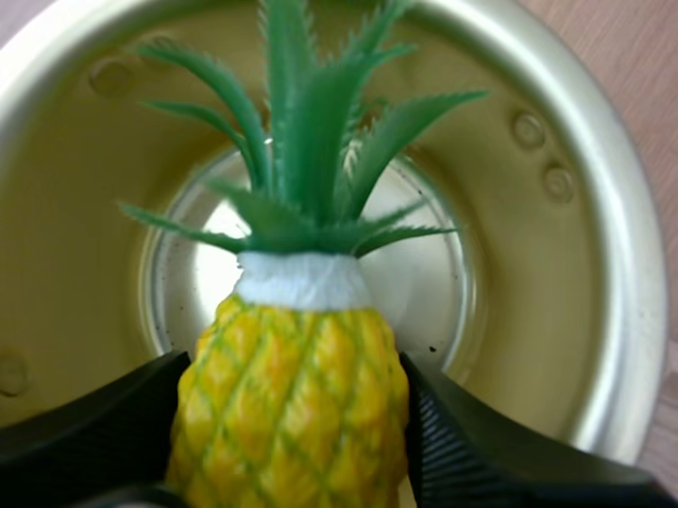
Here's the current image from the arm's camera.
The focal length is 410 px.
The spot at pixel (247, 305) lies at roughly 93 mm from the camera.
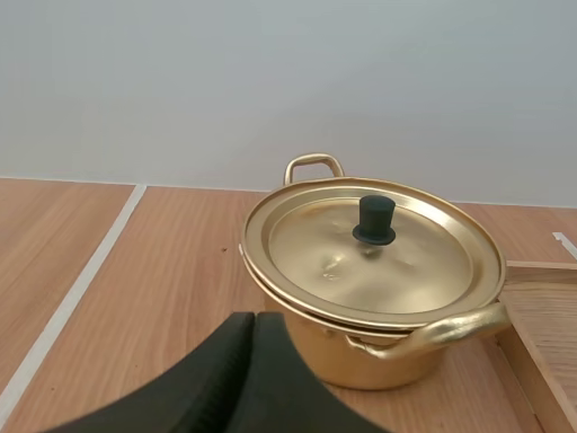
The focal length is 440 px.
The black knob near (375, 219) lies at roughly 272 mm from the camera.
